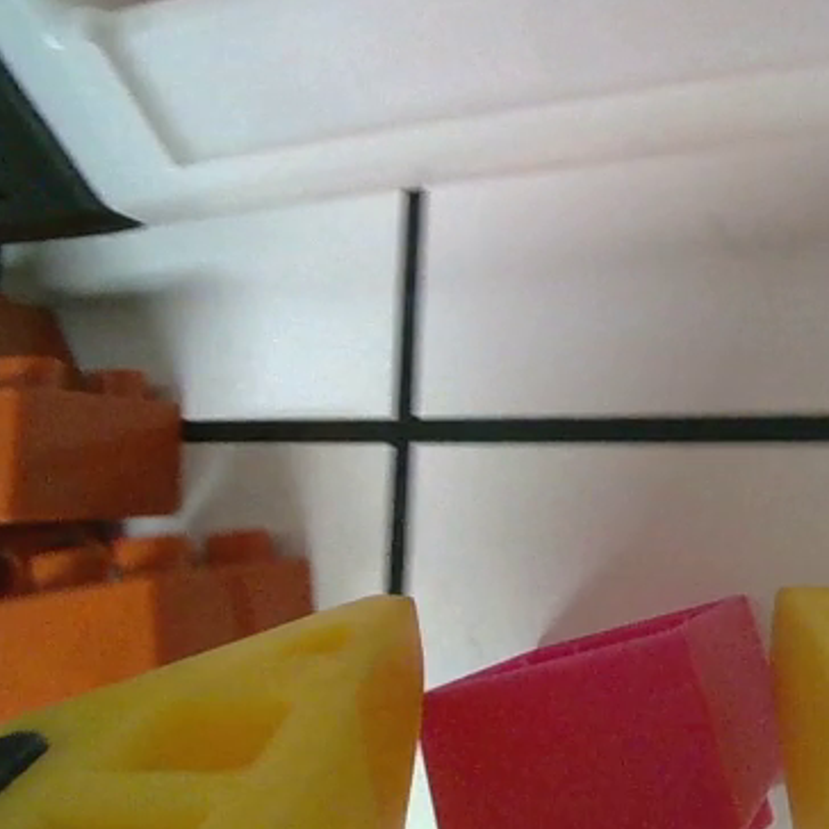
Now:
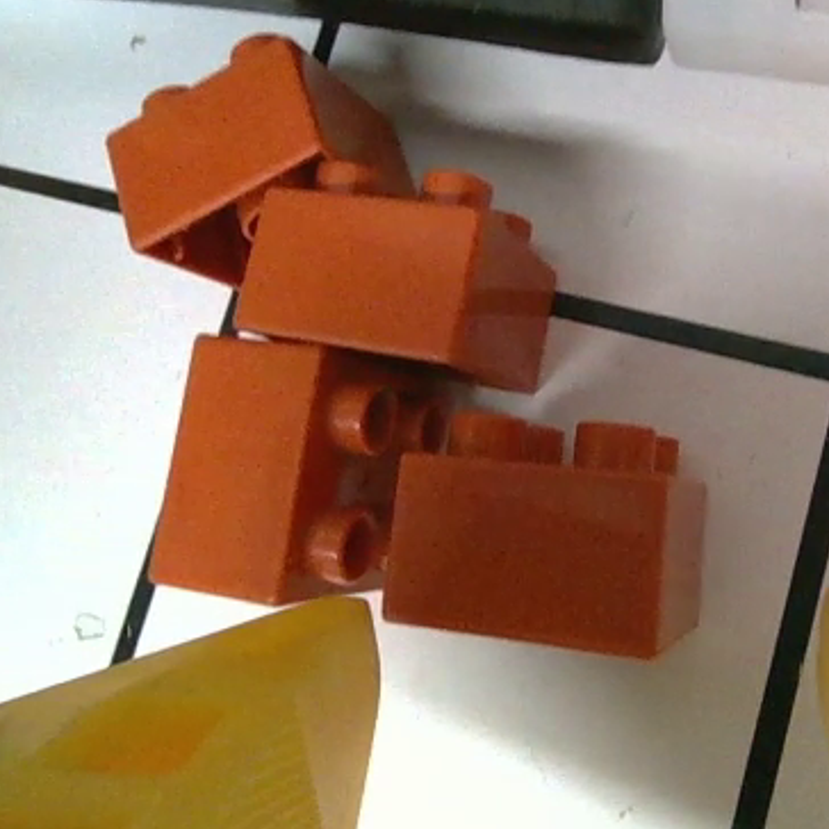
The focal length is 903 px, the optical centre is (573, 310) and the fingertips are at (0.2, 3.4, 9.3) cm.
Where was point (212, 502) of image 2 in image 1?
out of view
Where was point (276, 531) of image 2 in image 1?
out of view
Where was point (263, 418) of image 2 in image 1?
out of view
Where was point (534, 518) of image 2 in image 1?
[73, 638]
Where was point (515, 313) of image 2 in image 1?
[108, 456]
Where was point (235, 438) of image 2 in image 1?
out of view
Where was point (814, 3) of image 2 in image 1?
[188, 159]
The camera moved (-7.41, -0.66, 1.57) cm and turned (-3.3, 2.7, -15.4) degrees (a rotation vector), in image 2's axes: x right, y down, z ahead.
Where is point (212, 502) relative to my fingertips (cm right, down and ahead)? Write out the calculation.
Same point in image 1: out of view, so can't triangulate
Estimated depth ~ 11.0 cm
Right of the camera = (x - centre x) * depth / focal length = (212 - 573) * 11.0 / 903 = -4.4 cm
Down from the camera = (y - centre y) * depth / focal length = (502 - 310) * 11.0 / 903 = 2.3 cm
From the fingertips = (right, down, depth) - fingertips = (-4.4, 2.3, 11.0) - (0.2, 3.4, 9.3) = (-4.6, -1.1, 1.7) cm
If I closed now, would that point be between the fingertips? no
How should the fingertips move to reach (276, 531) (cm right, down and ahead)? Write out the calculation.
Same point in image 1: out of view, so can't triangulate
Estimated depth ~ 10.6 cm
Right of the camera = (x - centre x) * depth / focal length = (276 - 573) * 10.6 / 903 = -3.5 cm
Down from the camera = (y - centre y) * depth / focal length = (531 - 310) * 10.6 / 903 = 2.6 cm
From the fingertips = (right, down, depth) - fingertips = (-3.5, 2.6, 10.6) - (0.2, 3.4, 9.3) = (-3.7, -0.8, 1.3) cm
If I closed now, would that point be between the fingertips? no
